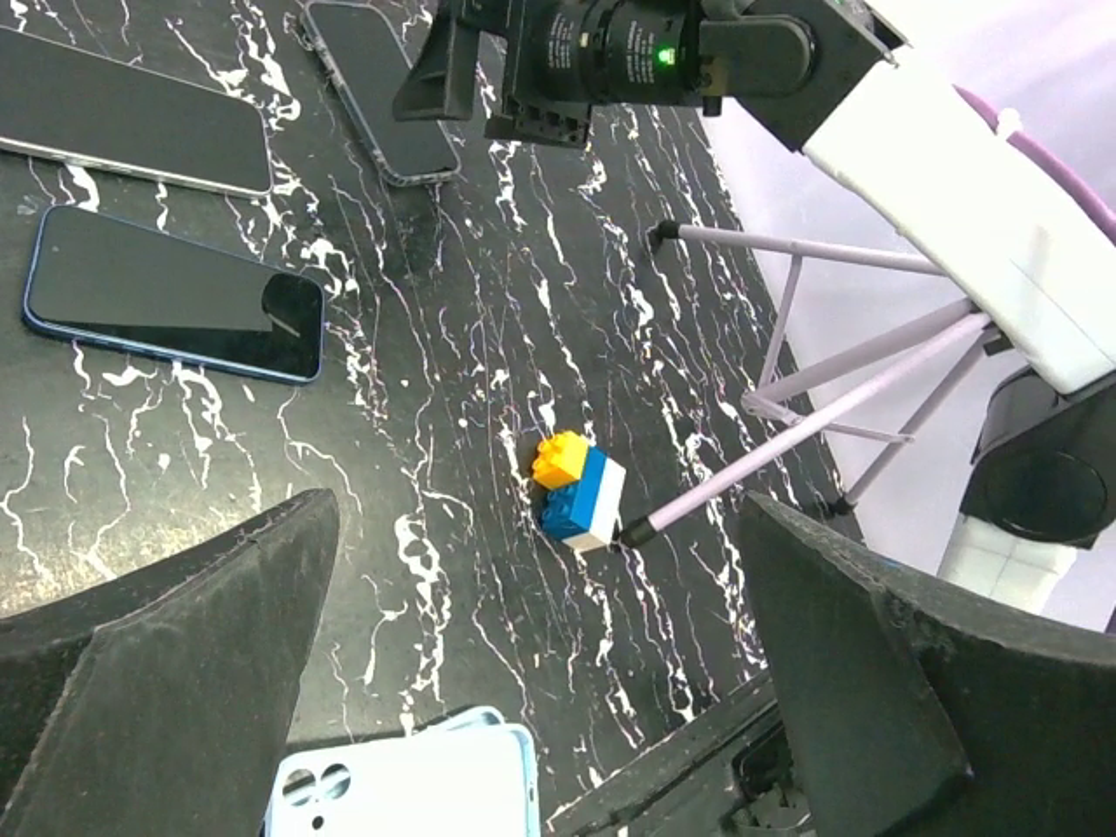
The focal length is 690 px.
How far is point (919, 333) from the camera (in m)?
0.52
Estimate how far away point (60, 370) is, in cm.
32.8
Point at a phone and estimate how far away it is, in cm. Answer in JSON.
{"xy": [114, 283], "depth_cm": 34.9}
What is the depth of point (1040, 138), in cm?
65.0
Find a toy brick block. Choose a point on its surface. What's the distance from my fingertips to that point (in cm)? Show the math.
Where the fingertips would meet: pixel (536, 507), depth ≈ 14.9 cm
Toy brick block: pixel (560, 462), depth ≈ 47.7 cm
Ahead = object depth - fingertip depth = 47.7 - 14.9 = 32.8 cm
Right of the fingertips ≈ 1.3 cm
Down from the fingertips ≈ 0.9 cm
Straight-line distance = √(ahead² + right² + down²) = √(32.8² + 1.3² + 0.9²) = 32.8 cm
